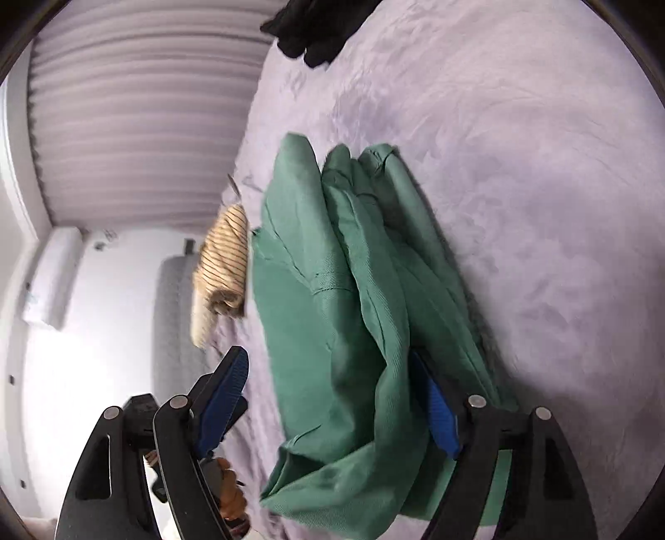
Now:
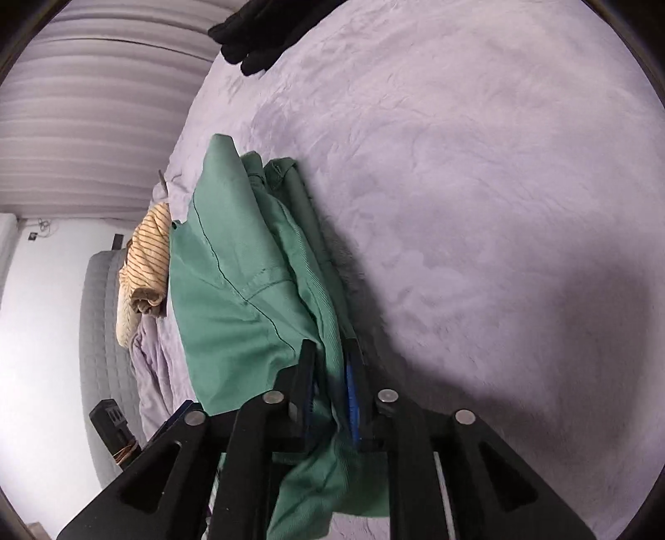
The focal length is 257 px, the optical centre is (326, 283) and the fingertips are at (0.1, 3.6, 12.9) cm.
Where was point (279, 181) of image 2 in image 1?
[378, 169]
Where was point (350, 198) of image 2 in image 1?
[472, 183]
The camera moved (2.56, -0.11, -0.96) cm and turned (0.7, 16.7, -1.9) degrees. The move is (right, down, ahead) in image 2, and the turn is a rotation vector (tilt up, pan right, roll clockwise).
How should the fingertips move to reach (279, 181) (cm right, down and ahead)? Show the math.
Same point in image 1: (378, 169)
Lens distortion: too large to triangulate
Estimated depth ~ 15.7 cm
Right of the camera ~ -3.1 cm
Down from the camera ~ -6.7 cm
Offset = (right, down, depth) - fingertips = (-3.1, -6.7, 15.7) - (0.1, 3.6, 12.9) = (-3.2, -10.3, 2.8) cm
If I closed now, would that point be between the fingertips? no
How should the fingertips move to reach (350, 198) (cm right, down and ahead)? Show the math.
Same point in image 1: (472, 183)
Lens distortion: too large to triangulate
Estimated depth ~ 12.4 cm
Right of the camera ~ 1.2 cm
Down from the camera ~ -4.3 cm
Offset = (right, down, depth) - fingertips = (1.2, -4.3, 12.4) - (0.1, 3.6, 12.9) = (1.1, -7.9, -0.5) cm
If I closed now, would that point be between the fingertips? no
